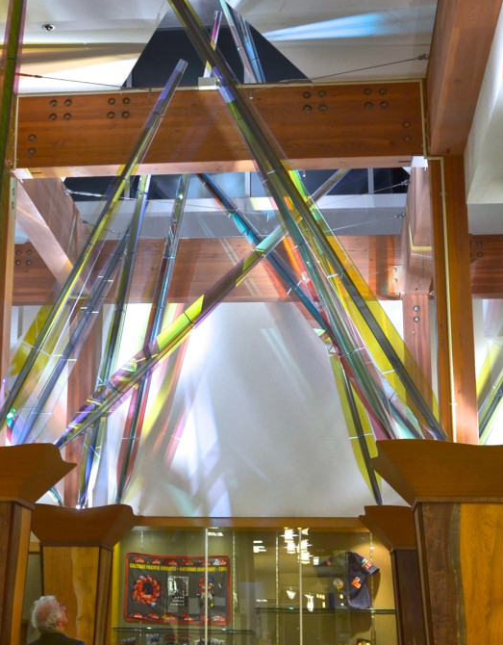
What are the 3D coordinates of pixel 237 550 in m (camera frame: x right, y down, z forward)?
(-0.12, 1.78, 9.16)

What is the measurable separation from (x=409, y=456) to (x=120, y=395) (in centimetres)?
243

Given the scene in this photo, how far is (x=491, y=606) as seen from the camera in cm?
572

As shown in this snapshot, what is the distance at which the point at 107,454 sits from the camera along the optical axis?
29.7ft

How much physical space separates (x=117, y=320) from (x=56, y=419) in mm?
1145

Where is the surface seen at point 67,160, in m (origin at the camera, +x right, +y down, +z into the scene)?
(-1.18, -1.04, 7.38)

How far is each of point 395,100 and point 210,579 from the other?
13.2 feet

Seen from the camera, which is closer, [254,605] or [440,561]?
[440,561]

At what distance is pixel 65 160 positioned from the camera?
739 centimetres

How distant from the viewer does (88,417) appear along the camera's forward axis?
7.02 metres

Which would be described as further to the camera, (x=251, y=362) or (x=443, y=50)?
(x=251, y=362)

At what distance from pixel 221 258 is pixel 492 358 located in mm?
2128

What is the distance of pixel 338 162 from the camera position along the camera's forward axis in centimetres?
739

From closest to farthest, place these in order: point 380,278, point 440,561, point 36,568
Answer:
1. point 440,561
2. point 380,278
3. point 36,568

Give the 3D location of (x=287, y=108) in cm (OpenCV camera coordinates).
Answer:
(22, -136, 739)

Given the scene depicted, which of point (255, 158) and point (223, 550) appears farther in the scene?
point (223, 550)

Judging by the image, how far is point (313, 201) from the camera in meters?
6.72

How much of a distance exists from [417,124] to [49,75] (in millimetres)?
2320

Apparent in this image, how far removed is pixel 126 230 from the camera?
742cm

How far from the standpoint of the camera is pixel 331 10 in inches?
262

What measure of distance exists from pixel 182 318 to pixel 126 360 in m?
0.61

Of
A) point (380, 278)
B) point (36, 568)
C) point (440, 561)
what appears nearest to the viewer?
point (440, 561)

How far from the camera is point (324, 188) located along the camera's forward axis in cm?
756
